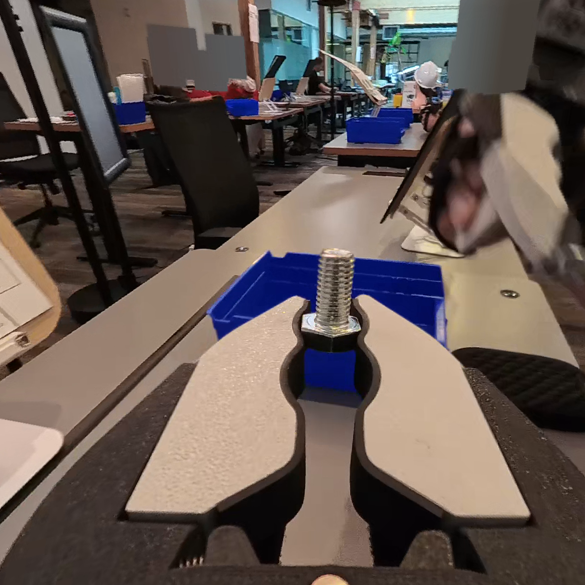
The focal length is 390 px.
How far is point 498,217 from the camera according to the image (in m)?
0.165

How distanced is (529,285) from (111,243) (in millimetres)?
2571

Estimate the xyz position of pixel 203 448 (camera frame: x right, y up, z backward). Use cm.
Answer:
(-1.6, -3.0, -7.4)

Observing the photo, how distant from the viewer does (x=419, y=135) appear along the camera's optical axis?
2.275m

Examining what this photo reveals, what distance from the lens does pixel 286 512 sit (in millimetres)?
71

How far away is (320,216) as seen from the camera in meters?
1.273

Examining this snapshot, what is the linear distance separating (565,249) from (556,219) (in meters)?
0.012

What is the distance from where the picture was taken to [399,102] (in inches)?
134.30

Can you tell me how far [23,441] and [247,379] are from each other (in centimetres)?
47.8

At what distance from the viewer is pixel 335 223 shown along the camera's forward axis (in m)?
1.205

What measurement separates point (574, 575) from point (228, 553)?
0.163 feet

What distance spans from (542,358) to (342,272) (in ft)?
1.691

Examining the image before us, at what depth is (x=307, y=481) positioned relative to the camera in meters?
0.378

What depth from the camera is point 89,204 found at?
12.821ft

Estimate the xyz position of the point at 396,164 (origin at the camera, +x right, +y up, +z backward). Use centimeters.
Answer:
(54.2, 63.6, -200.1)

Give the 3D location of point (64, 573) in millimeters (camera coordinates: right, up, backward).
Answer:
(-31, -40, -56)

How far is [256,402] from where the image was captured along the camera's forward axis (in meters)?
0.084
